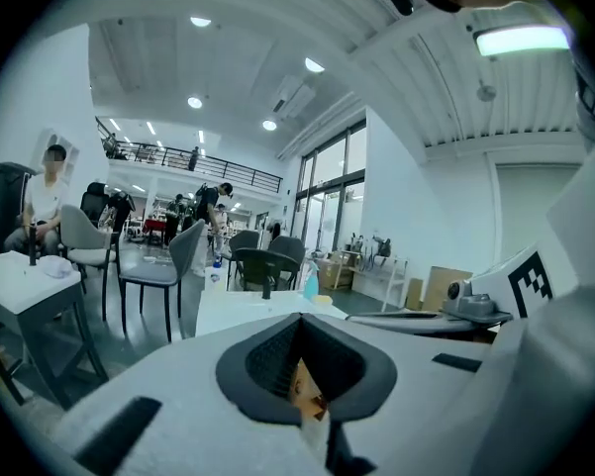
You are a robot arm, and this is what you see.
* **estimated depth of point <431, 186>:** 1.80 m
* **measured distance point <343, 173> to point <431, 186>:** 2.48 m
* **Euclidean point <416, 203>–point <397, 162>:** 0.91 m
